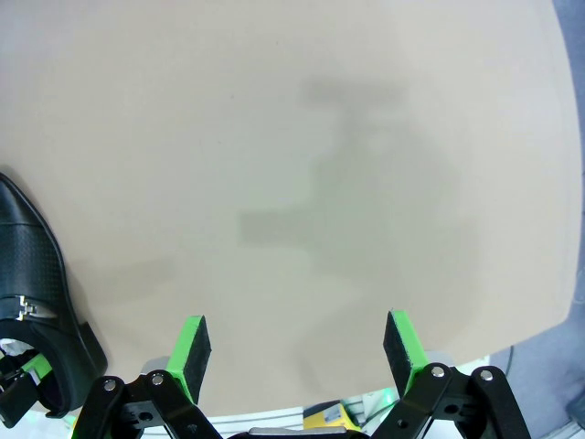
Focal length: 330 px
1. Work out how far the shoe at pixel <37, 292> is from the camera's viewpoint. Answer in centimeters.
25.0 centimeters
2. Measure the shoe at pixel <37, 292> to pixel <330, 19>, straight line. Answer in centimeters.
36.9 centimeters
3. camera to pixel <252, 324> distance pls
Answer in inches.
12.5 inches
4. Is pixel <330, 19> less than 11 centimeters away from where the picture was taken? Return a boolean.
false
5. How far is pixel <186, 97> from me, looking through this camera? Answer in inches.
10.2 inches
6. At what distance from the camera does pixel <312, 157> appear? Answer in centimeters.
27.7 centimeters
